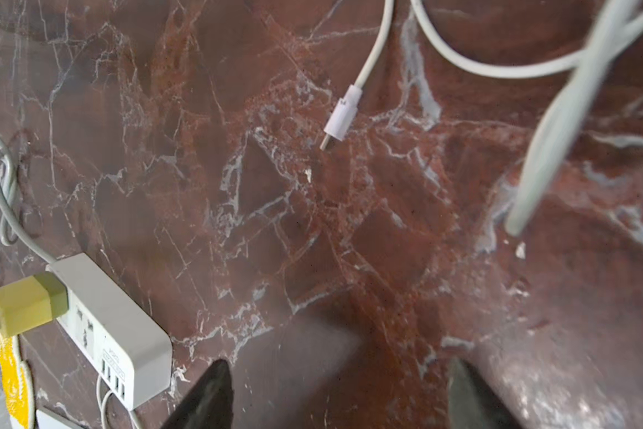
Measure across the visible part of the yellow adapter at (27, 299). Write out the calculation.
Actual span ≈ 4.1 cm
Edge pixels: (20, 280), (37, 326)
Apparent span = sqrt((37 - 20)^2 + (326 - 280)^2) = 49 px
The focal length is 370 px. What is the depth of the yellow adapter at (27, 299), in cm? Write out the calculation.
Depth = focal length * actual span / apparent span = 370 * 4.1 / 49 = 31.0 cm
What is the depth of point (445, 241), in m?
0.157
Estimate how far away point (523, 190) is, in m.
0.137
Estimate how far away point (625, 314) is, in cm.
12.4
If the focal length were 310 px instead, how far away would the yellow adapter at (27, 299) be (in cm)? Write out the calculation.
Depth = focal length * actual span / apparent span = 310 * 4.1 / 49 = 25.9 cm
